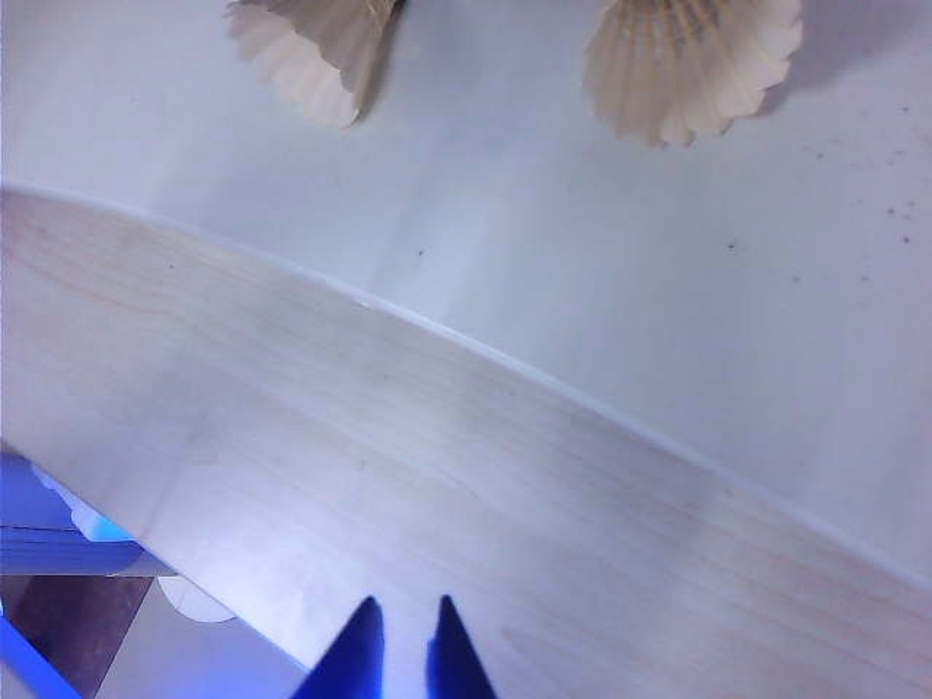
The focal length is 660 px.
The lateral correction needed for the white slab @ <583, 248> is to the right.
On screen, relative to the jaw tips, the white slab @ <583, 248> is higher.
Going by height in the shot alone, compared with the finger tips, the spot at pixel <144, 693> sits lower.
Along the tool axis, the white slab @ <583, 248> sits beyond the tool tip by 14.8 centimeters.
